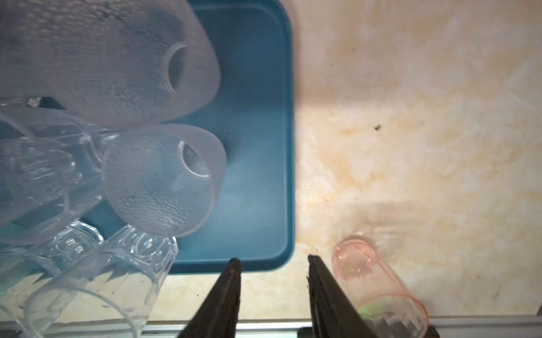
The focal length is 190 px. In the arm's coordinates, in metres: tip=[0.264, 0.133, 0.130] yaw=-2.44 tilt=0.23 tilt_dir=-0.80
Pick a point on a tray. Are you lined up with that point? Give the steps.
Tray: at (247, 231)
Where the gripper would land: (275, 188)
Gap right in the image ≈ -0.033 m
Gap up in the image ≈ -0.053 m
Image right, in the arm's axes = (cos(yaw), sin(yaw)) = (cos(-2.44), sin(-2.44)) = (-0.764, -0.645)
Image up, in the arm's axes = (-sin(yaw), cos(yaw)) = (0.645, -0.764)
Move = gap right × image right + gap up × image up = -0.033 × (-0.764, -0.645) + (-0.053) × (0.645, -0.764) = (-0.009, 0.062) m
Goal = tip + move = (0.264, 0.133) + (-0.009, 0.062) = (0.255, 0.195) m
Distance to move = √((-0.009)² + 0.062²) = 0.063 m
Lined up (within 0.02 m)? 0.063 ≥ 0.02, so no
